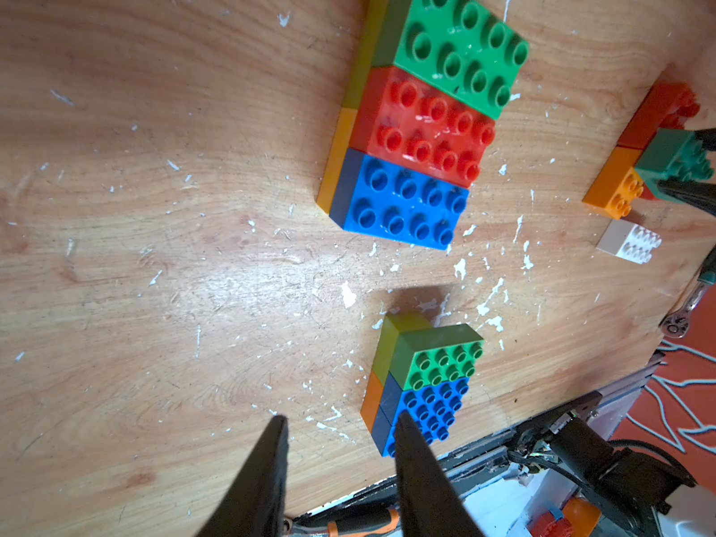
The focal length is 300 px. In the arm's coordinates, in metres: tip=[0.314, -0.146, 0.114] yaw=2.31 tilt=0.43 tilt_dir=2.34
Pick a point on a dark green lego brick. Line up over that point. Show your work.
Dark green lego brick: at (442, 40)
Spot straight below the gripper: (270, 282)
Offset right in the image ≈ 0.069 m
Offset up in the image ≈ 0.107 m
Image right, in the arm's axes = (cos(yaw), sin(yaw)) = (cos(2.31), sin(2.31)) = (-0.674, 0.739)
Image up, in the arm's axes = (-sin(yaw), cos(yaw)) = (-0.739, -0.674)
Move = offset right × image right + offset up × image up = 0.069 × (-0.674, 0.739) + 0.107 × (-0.739, -0.674) = (-0.126, -0.021) m
New position = tip + move = (0.314, -0.146) + (-0.126, -0.021) = (0.188, -0.167) m
Length of the move = √((-0.126)² + (-0.021)²) = 0.128 m
Already lined up (within 0.02 m)? 0.128 ≥ 0.02, so no
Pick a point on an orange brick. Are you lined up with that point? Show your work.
Orange brick: at (618, 185)
Spot straight below the gripper: (270, 282)
Offset right in the image ≈ 0.285 m
Offset up in the image ≈ 0.029 m
Image right, in the arm's axes = (cos(yaw), sin(yaw)) = (cos(2.31), sin(2.31)) = (-0.674, 0.739)
Image up, in the arm's axes = (-sin(yaw), cos(yaw)) = (-0.739, -0.674)
Move = offset right × image right + offset up × image up = 0.285 × (-0.674, 0.739) + 0.029 × (-0.739, -0.674) = (-0.214, 0.191) m
New position = tip + move = (0.314, -0.146) + (-0.214, 0.191) = (0.100, 0.045) m
Length of the move = √((-0.214)² + 0.191²) = 0.287 m
Lined up (within 0.02 m)? 0.287 ≥ 0.02, so no
